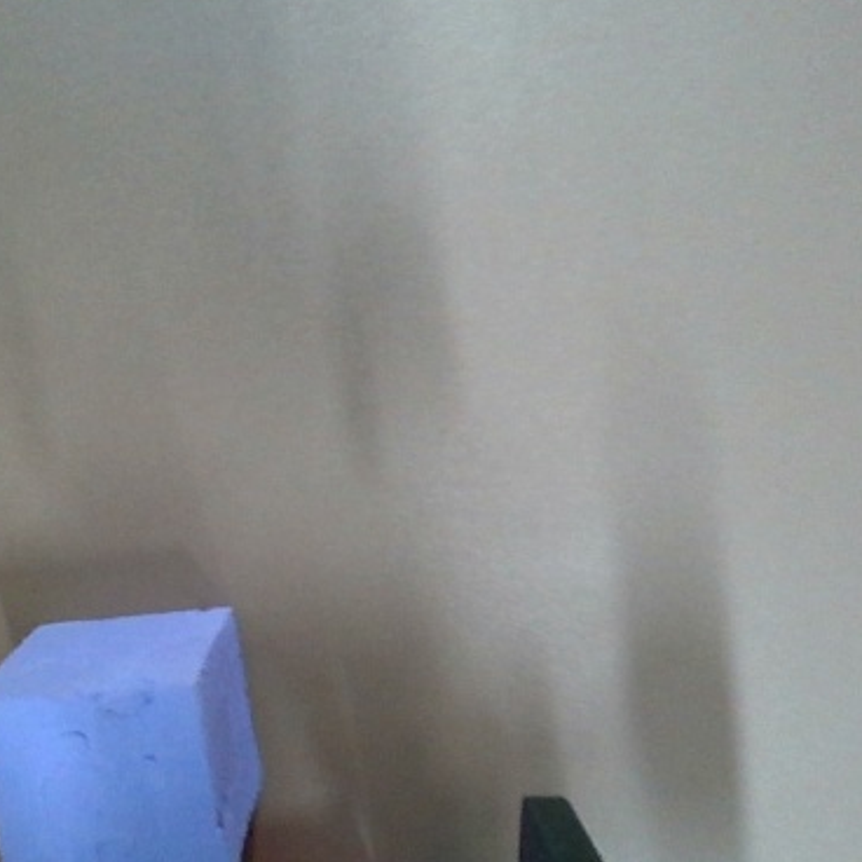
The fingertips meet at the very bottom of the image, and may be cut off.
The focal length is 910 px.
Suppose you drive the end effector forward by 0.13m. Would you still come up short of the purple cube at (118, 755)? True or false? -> False
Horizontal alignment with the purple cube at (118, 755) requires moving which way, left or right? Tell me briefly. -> left
